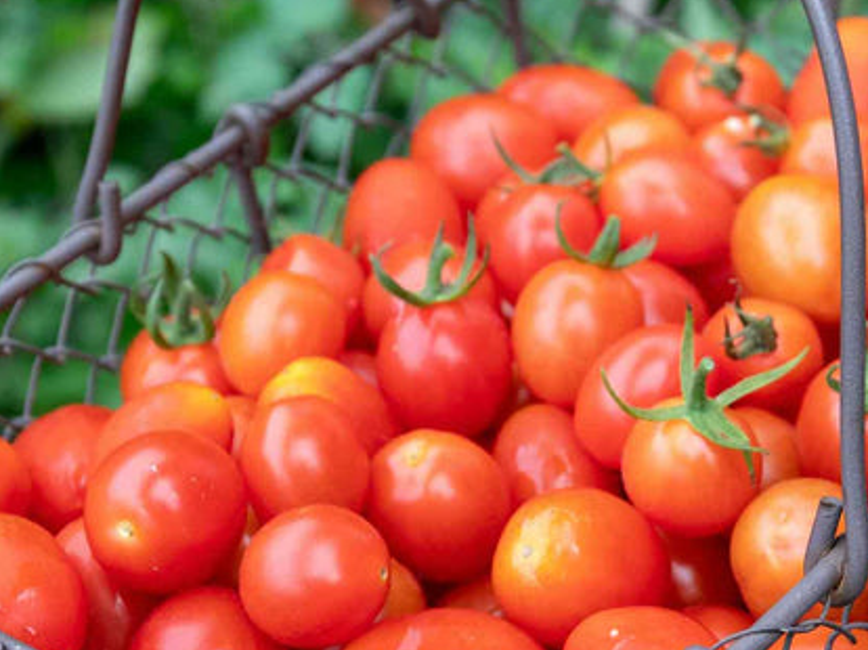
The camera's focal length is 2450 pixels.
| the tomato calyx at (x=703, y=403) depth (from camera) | 44.5 cm |
